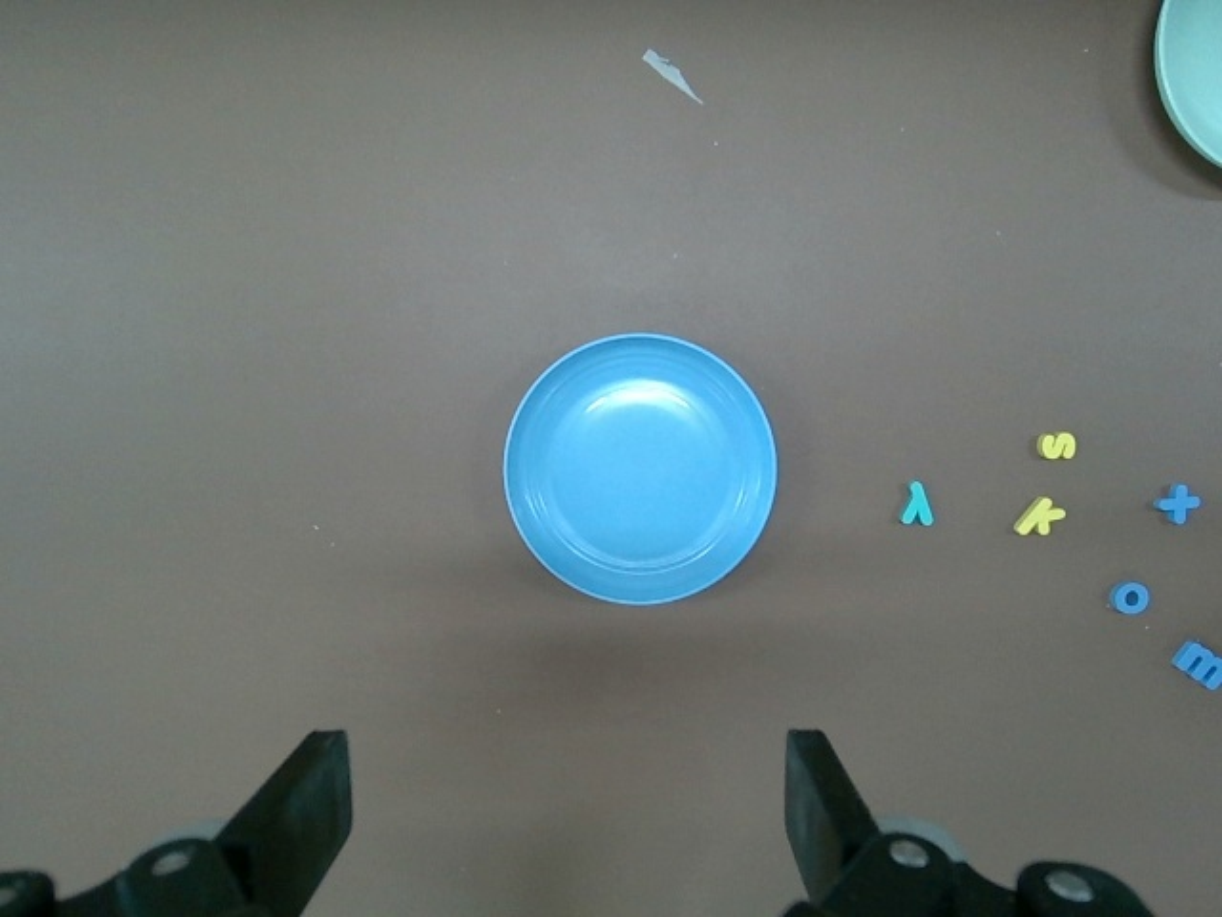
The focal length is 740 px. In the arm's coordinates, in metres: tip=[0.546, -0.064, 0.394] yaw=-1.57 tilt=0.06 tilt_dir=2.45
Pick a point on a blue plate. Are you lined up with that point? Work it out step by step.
Blue plate: at (638, 470)
Going straight down, the gripper lands at: (623, 480)
Gap right in the image ~ 0.012 m
Gap up in the image ~ 0.007 m
Image right, in the arm's axes = (cos(yaw), sin(yaw)) = (cos(-1.57), sin(-1.57)) = (0.001, -1.000)
Image up, in the arm's axes = (-sin(yaw), cos(yaw)) = (1.000, 0.001)
Move = gap right * image right + gap up * image up = 0.012 * (0.001, -1.000) + 0.007 * (1.000, 0.001) = (0.007, -0.012) m
Target = tip + move = (0.546, -0.064) + (0.007, -0.012) = (0.553, -0.076) m
Length of the move = sqrt(0.007**2 + (-0.012)**2) = 0.014 m
Lined up (within 0.02 m)? 0.014 < 0.02, so yes
